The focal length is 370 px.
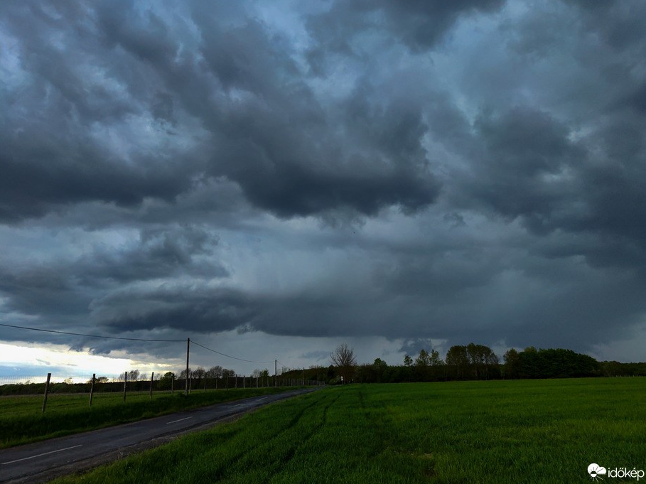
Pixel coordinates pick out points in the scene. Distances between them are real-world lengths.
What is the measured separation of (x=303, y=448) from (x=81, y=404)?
35.1 metres

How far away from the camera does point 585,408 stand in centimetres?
1779

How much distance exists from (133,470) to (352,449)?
546cm

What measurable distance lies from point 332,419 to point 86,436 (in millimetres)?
13106

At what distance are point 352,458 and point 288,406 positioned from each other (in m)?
19.5

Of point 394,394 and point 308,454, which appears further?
point 394,394

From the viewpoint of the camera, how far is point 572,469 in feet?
23.1

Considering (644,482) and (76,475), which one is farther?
(76,475)

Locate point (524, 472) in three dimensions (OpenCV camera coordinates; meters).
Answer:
(3.89, 4.49, 7.08)

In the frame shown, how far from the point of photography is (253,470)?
323 inches

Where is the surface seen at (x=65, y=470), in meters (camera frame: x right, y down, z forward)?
(-7.58, 6.74, 10.83)

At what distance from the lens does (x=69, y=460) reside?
12446mm

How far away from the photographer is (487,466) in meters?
7.63

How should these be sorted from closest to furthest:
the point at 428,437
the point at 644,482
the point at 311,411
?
the point at 644,482
the point at 428,437
the point at 311,411

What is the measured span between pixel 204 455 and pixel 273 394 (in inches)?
1940

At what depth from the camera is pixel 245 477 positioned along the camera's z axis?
7.56 meters

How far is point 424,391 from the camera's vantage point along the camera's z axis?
40.7 meters

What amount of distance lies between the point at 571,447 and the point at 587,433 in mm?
2568

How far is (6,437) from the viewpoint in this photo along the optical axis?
710 inches

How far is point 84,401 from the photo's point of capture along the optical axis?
4145cm

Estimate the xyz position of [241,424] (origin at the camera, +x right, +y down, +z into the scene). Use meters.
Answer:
(-3.65, 8.30, 16.61)

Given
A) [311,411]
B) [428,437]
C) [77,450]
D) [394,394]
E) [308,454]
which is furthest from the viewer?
[394,394]
